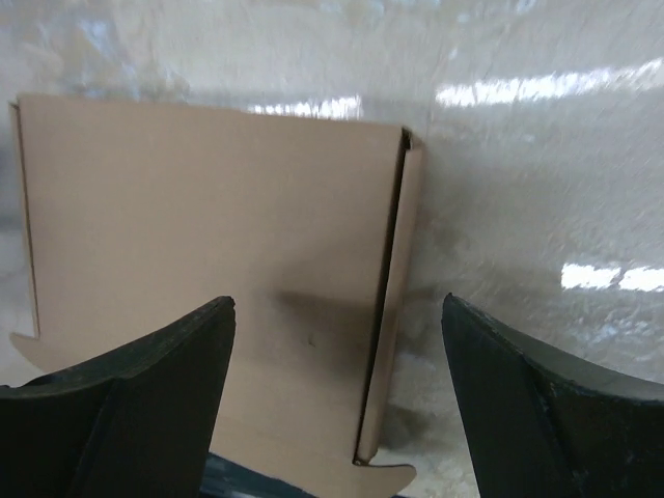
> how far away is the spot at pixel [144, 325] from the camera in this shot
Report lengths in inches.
It's about 7.6 in away.
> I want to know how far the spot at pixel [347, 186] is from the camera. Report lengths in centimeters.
I'd say 14.5 cm.
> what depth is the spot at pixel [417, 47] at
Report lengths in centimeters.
Approximately 15.6 cm.
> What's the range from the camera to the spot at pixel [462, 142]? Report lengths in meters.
The camera is 0.157 m from the spot at pixel [462, 142].
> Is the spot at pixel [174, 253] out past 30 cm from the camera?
no
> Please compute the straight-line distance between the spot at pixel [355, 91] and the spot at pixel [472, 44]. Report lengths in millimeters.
48 mm or so.
